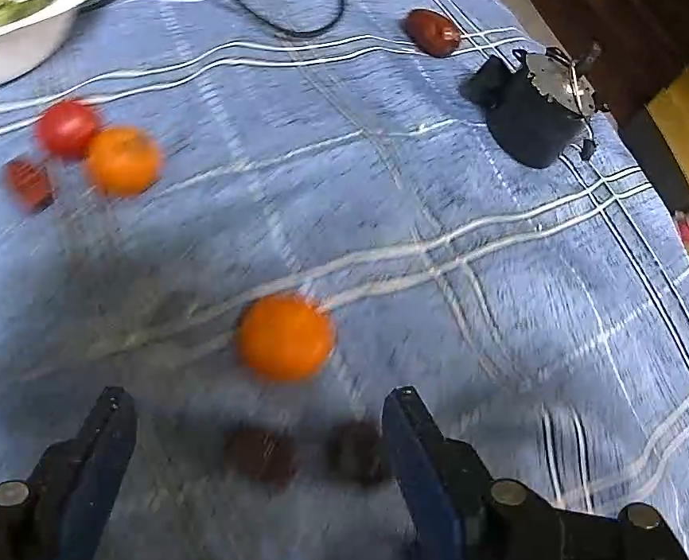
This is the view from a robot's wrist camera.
Q: Checking: how far is point (171,93) from my camera right now in cm? Reply in plain English.
A: The estimated depth of point (171,93) from the camera is 23.4 cm.
Q: Has point (169,160) got more than 10 cm of space between it and the camera?
A: Yes.
Q: Tell me how far it is between point (242,68) and point (570,71). [cm] Reply in plain English.
A: distance from point (242,68) to point (570,71) is roughly 20.4 cm
